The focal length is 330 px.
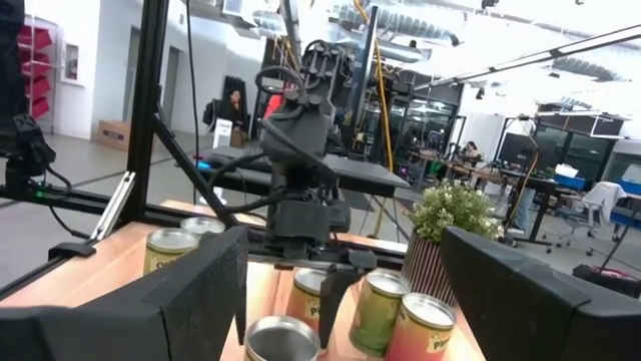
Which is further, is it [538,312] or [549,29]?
[549,29]

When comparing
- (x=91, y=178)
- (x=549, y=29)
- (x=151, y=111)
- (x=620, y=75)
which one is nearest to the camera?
(x=151, y=111)

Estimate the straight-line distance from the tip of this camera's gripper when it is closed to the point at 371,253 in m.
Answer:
0.250

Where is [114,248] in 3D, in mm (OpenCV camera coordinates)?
(-365, 118, 575)

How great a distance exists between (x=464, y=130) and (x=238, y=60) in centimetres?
369.4

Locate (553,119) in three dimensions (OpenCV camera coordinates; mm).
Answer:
(3634, -964, 4951)

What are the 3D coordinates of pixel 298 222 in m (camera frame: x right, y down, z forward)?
(-0.018, 0.037, 0.299)

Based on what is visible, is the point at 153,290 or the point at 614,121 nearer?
the point at 153,290

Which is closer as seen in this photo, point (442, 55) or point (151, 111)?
point (151, 111)

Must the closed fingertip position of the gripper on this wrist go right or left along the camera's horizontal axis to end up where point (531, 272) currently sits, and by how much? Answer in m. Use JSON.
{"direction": "right", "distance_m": 0.037}

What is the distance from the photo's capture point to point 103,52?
465.8 cm

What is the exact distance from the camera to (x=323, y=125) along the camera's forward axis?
318 mm

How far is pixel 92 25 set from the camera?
14.628 feet

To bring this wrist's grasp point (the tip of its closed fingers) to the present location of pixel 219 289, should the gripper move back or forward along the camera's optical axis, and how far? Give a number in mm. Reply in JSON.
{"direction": "back", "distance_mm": 27}

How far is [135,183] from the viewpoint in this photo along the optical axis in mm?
681

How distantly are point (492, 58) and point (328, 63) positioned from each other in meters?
5.247

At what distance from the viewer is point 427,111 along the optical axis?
523.7 cm

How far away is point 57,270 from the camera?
47.6cm

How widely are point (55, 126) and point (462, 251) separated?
620.1 cm

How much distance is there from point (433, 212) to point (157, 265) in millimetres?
467

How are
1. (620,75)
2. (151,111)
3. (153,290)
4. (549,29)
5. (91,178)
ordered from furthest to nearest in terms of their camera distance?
(620,75), (549,29), (91,178), (151,111), (153,290)

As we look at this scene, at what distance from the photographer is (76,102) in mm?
4698

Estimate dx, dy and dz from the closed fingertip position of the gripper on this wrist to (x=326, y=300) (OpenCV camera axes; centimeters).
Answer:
(-0.3, 10.4, 22.6)

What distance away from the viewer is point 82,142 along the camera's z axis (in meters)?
4.942

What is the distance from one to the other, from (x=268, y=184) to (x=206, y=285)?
1003 mm

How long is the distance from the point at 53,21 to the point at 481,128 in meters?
6.456

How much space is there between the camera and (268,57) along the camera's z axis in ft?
15.692
